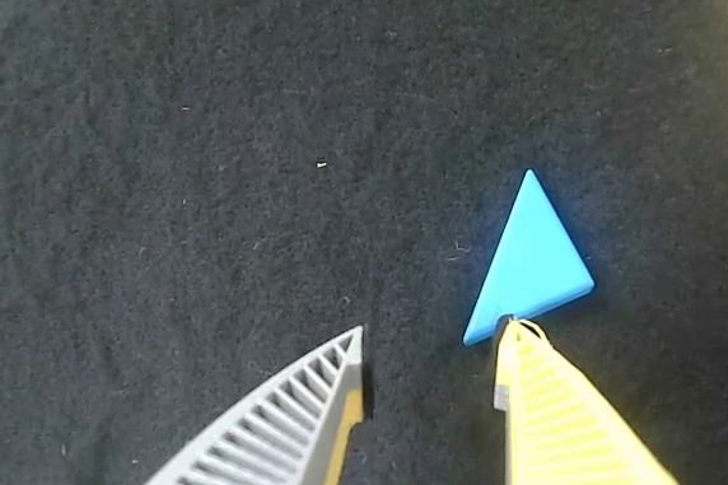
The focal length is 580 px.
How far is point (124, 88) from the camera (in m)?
0.194
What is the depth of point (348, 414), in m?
0.113
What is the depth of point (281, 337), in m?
0.159
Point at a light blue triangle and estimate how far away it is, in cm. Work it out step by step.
Pixel: (527, 267)
Edge pixels: (494, 255), (589, 291)
Span in the image = sqrt((589 - 494)**2 + (291 - 255)**2) = 102 px
Physical span ~ 2.4 cm
Distance from the camera = focal length * physical span / span in the image = 580 * 2.4 / 102 = 13.6 cm
